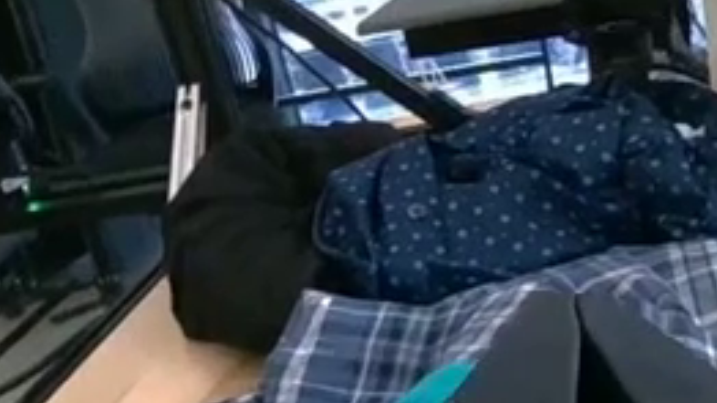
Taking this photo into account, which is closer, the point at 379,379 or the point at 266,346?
the point at 379,379

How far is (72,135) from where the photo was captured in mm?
2627

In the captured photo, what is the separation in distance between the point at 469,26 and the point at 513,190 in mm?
758

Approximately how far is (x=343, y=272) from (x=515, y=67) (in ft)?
2.594

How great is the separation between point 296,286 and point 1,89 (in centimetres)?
51.2

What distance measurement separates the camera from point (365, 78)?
2.569 feet

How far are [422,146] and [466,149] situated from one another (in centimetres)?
2.8

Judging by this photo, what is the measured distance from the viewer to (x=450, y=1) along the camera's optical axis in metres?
1.286

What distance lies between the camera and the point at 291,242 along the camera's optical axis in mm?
548

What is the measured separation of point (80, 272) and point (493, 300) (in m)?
3.090

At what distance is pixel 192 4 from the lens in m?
0.778

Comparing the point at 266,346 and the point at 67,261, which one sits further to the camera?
the point at 67,261

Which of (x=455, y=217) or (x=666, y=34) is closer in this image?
(x=455, y=217)

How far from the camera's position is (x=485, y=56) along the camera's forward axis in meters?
1.233

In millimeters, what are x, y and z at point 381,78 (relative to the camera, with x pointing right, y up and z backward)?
(23, 107, -779)

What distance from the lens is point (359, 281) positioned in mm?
495

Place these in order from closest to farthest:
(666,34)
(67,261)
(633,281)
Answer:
(633,281) < (666,34) < (67,261)

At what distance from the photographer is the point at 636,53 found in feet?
2.344

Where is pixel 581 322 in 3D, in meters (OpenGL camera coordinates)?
(0.024, -0.013, -0.092)

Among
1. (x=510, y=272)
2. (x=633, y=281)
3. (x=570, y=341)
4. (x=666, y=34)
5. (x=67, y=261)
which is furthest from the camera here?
(x=67, y=261)

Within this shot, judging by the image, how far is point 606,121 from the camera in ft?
1.552

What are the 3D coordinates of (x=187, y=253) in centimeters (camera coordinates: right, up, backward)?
(-10.2, -3.2, -57.7)

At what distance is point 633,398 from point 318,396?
31.3cm
